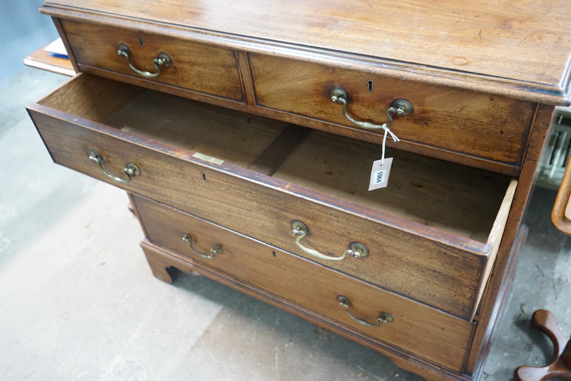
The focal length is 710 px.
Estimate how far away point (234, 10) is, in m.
1.350
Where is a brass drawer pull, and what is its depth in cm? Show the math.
Location: (390, 112)
Edges: (331, 100), (409, 114)
Size in the image = √((409 - 331)² + (114 - 100)²) = 79 px
True size ≈ 13.6 cm
Distance = focal length · true size / size in the image = 710 · 13.6 / 79 = 122.2 cm
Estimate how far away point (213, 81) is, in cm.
137.7
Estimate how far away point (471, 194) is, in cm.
137.7
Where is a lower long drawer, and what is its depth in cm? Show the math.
Location: (311, 285)
Edges: (134, 205), (465, 348)
Size in the image = √((465 - 134)² + (348 - 205)²) = 361 px
True size ≈ 79.7 cm
Distance = focal length · true size / size in the image = 710 · 79.7 / 361 = 156.8 cm
